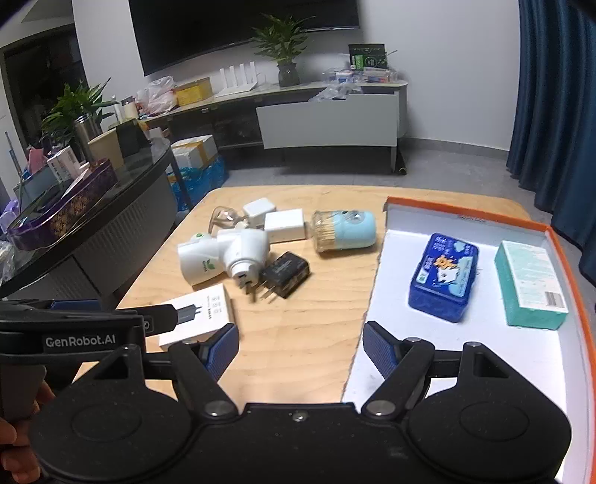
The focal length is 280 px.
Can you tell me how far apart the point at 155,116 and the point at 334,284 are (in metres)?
1.572

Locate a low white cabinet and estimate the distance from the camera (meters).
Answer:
(328, 119), 1.044 meters

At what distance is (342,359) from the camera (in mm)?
232

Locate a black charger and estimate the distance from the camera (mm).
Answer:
[285, 274], 289 mm

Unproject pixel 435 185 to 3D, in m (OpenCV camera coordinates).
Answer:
(0.633, -0.362, 1.161)

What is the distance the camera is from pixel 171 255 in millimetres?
379

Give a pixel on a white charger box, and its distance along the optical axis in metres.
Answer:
(203,315), 0.255 metres

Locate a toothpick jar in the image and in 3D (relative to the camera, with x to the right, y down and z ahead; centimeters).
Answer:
(345,231), at (5.0, -3.5, 30.6)

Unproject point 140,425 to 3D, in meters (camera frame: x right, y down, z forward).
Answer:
(-0.034, 0.035, 0.045)

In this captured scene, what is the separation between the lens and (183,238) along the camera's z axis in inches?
16.08

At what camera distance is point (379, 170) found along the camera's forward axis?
1305 mm

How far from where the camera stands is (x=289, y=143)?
1162mm

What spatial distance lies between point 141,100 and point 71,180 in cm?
106.2

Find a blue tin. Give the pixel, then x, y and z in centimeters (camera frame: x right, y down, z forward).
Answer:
[443,276], at (13.5, 1.3, 23.8)

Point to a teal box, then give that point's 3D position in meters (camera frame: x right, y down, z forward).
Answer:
(531, 283), at (0.236, 0.021, 0.211)

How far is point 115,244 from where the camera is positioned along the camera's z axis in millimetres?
531

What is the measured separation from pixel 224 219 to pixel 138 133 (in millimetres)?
594

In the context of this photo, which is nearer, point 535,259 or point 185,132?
point 535,259

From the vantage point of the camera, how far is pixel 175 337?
238 millimetres

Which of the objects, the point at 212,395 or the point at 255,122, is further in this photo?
the point at 255,122

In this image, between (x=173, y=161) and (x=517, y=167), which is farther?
(x=517, y=167)

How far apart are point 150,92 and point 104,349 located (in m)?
1.690

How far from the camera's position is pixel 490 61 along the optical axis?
3.059 ft
